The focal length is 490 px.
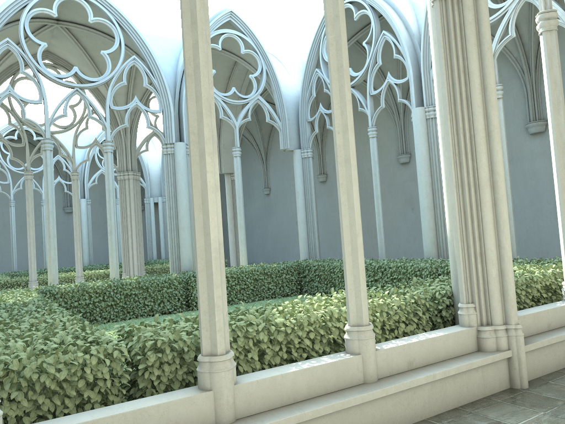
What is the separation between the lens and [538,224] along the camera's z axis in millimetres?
12653

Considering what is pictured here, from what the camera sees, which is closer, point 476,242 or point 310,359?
point 310,359

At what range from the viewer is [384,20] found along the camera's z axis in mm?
14430

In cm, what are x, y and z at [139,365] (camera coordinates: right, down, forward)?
(-99, 106, 340)

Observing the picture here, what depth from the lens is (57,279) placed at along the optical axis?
1054 cm

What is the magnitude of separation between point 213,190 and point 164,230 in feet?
72.1

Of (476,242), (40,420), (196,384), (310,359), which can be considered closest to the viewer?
(40,420)

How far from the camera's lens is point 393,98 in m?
16.3

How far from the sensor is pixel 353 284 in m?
3.99

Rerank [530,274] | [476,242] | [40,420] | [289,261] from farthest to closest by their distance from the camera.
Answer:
[289,261] → [530,274] → [476,242] → [40,420]

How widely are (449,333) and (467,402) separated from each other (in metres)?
0.59

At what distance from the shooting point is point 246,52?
44.1ft

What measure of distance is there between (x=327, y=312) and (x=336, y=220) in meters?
15.5

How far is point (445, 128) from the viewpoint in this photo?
484cm

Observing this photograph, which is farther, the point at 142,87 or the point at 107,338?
the point at 142,87

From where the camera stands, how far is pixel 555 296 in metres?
6.09

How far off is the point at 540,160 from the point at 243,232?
7.89 meters

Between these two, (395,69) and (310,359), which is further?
(395,69)

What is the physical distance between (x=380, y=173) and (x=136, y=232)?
866cm

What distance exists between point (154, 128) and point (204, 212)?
9.16 metres

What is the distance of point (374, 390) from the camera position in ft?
12.2

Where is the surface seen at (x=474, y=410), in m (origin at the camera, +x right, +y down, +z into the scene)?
(1.61, 1.67, 4.11)

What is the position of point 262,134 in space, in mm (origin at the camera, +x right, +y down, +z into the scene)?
(-942, -3728, 23532)
